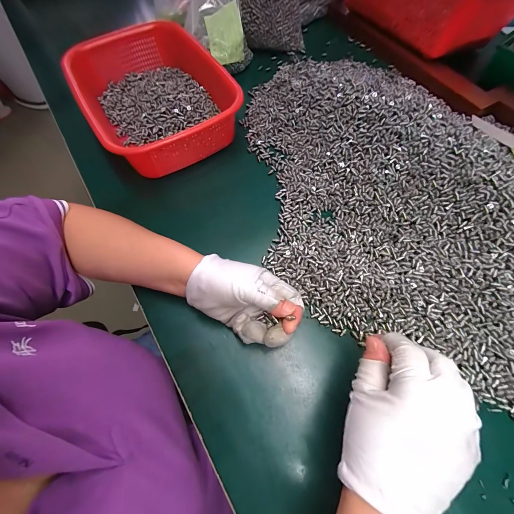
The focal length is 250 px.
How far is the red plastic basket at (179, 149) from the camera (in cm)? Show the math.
Edge pixels: (125, 27), (193, 164)
True size ≈ 24.8 cm
Apparent size = sqrt((193 - 125)^2 + (164 - 27)^2) = 153 px
Depth = focal length * true size / apparent size = 250 * 24.8 / 153 = 40.5 cm
